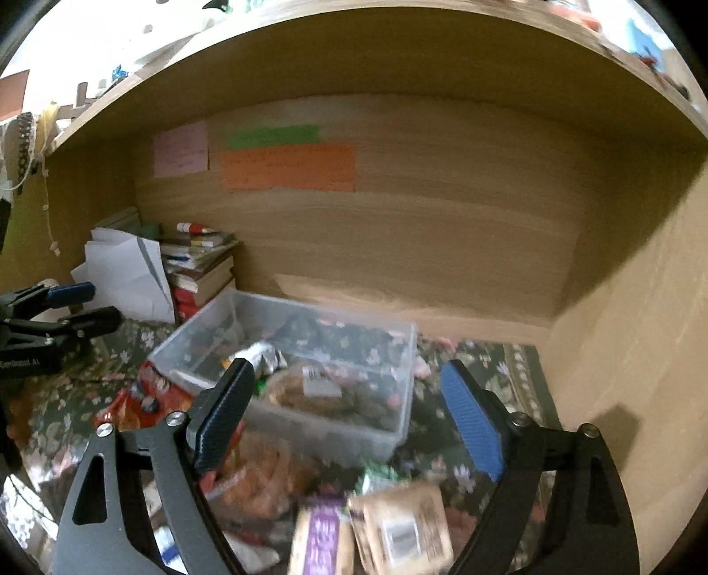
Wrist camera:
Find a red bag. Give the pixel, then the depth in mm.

(142,394), 170 millimetres

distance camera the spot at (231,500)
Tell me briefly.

Close to 136 millimetres.

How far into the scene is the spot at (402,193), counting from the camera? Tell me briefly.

About 315 millimetres.

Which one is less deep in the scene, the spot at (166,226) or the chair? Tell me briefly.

I don't see the chair anywhere in the frame.

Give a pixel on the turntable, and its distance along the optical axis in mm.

I can't find the turntable in this picture.

